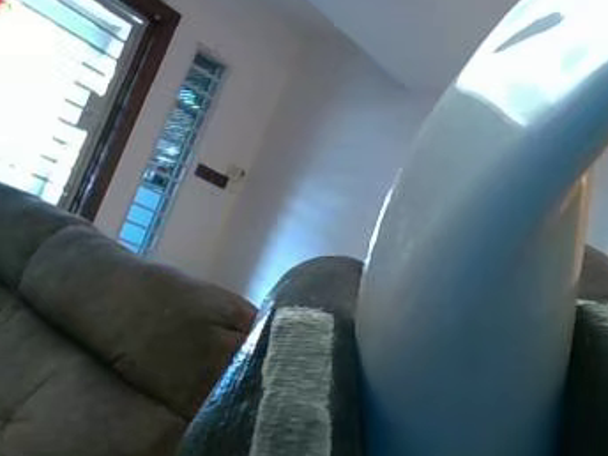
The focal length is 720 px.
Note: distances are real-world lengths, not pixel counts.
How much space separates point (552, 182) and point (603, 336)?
0.070ft

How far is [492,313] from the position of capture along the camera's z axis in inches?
2.42

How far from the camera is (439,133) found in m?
0.066

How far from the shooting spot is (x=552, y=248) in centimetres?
6.1

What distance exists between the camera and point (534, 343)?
6.3 cm

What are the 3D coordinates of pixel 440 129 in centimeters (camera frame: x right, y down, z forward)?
(1.3, -0.9, 6.7)

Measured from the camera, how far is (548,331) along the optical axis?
0.064m

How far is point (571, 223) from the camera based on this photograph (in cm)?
6.2

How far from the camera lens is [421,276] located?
6.3 centimetres

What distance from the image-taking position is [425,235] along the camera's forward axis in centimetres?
6.3

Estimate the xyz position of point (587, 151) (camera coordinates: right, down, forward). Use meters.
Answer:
(0.023, -0.006, 0.058)

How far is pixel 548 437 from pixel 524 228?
2.3cm

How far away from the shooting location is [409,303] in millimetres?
63

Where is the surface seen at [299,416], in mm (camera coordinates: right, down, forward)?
(0, 15, 58)
